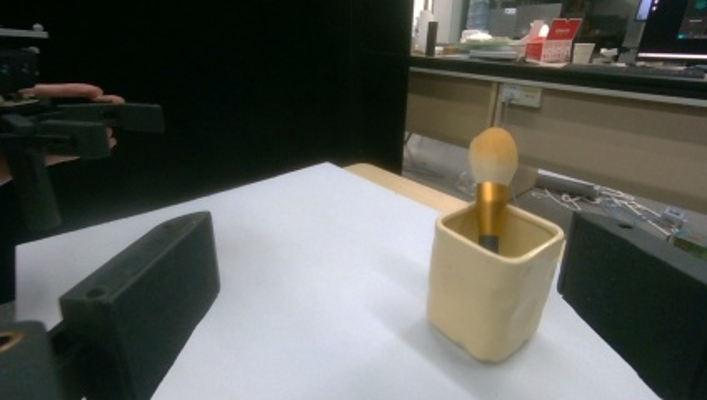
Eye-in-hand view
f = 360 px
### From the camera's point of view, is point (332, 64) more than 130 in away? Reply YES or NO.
NO

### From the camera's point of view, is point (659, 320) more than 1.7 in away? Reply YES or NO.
YES

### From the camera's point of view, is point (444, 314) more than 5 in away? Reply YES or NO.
YES

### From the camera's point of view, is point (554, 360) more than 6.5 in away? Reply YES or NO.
YES

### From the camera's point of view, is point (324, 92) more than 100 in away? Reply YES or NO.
NO

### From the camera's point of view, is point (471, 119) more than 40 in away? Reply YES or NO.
YES

